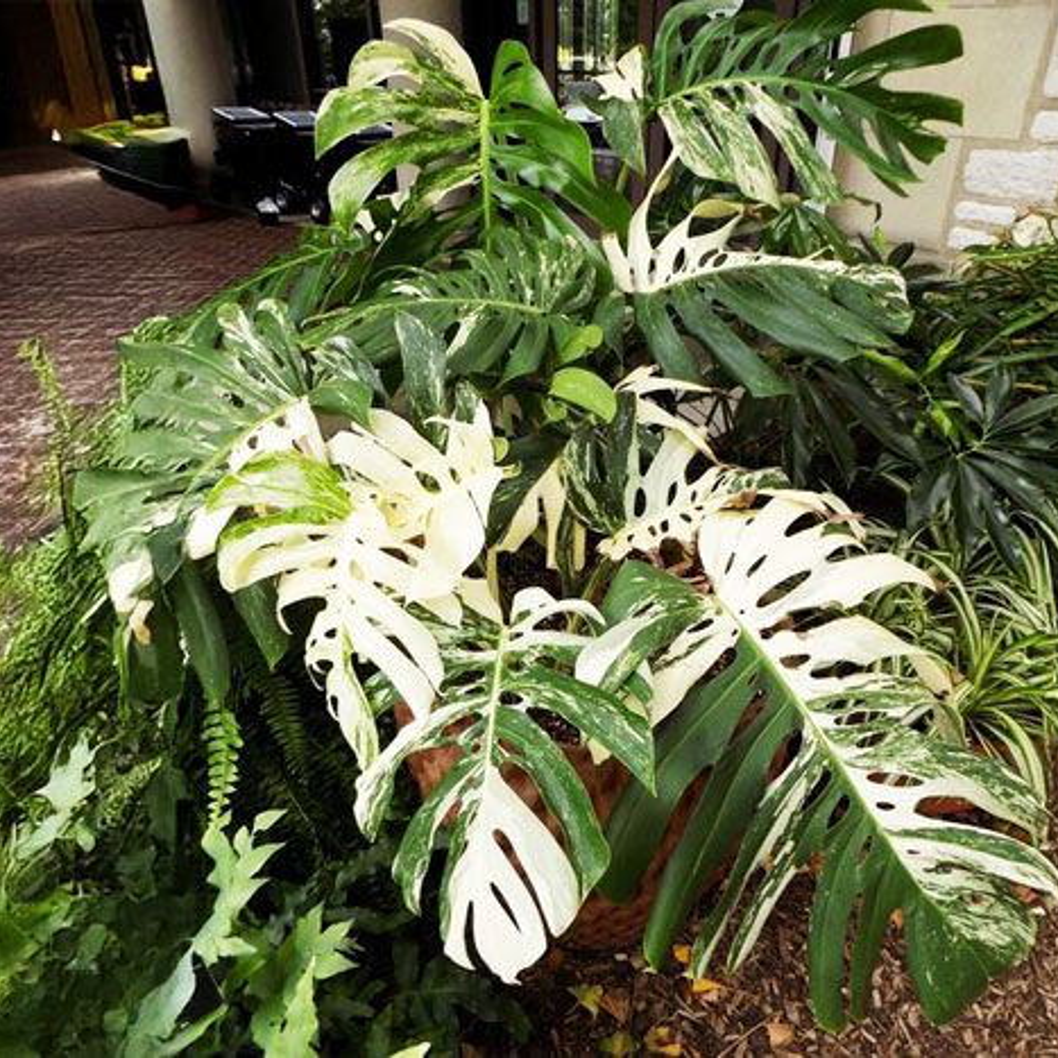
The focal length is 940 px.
<question>Tell me how wide the white variegated leaf @ <485, 798> is. Tell me briefly.</question>
<answer>roughly 0.399 metres</answer>
<question>Determine the physical width of the philodendron leaf @ <816, 769>. Tell me briefly.</question>
<answer>roughly 0.459 metres</answer>
<question>Which is at a greater distance from the camera, the philodendron leaf @ <816, 769> or the green monstera leaf @ <463, 134>? Tell me briefly.</question>
<answer>The more distant is the green monstera leaf.</answer>
